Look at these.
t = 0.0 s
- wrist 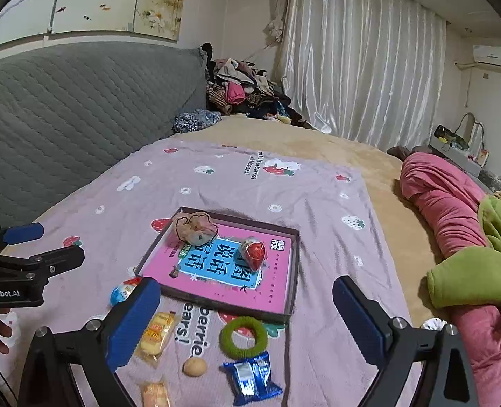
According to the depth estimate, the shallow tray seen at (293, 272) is 42.0 centimeters from the camera.
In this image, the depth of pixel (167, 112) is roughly 114.5 centimeters.
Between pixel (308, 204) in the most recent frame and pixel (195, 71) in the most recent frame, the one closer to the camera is pixel (308, 204) in the most recent frame.
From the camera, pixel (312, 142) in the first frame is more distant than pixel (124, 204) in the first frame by 68.6 centimeters.
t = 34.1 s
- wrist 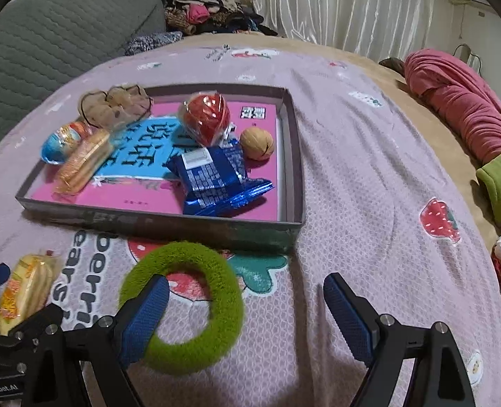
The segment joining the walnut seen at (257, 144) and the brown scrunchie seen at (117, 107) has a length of 19.9 centimeters.
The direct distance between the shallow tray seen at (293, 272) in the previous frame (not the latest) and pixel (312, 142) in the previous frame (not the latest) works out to 100.9 centimeters.
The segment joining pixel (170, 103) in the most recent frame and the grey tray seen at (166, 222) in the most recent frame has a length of 23.3 centimeters.
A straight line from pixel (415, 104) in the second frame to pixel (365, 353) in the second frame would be 71.2 centimeters long.
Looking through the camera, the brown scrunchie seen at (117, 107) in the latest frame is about 22.2 centimeters away.
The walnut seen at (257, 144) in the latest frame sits 18.3 centimeters from the camera.
